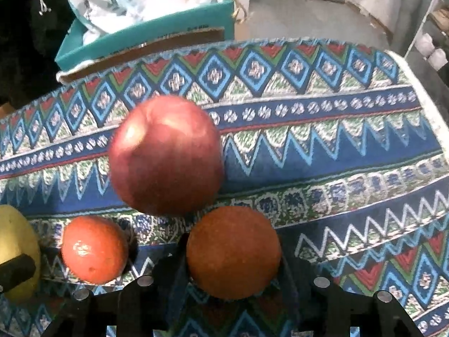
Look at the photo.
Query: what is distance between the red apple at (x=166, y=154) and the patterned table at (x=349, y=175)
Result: roughly 13.1 centimeters
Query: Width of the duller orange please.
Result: roughly 4.3 centimeters
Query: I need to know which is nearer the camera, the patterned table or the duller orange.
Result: the duller orange
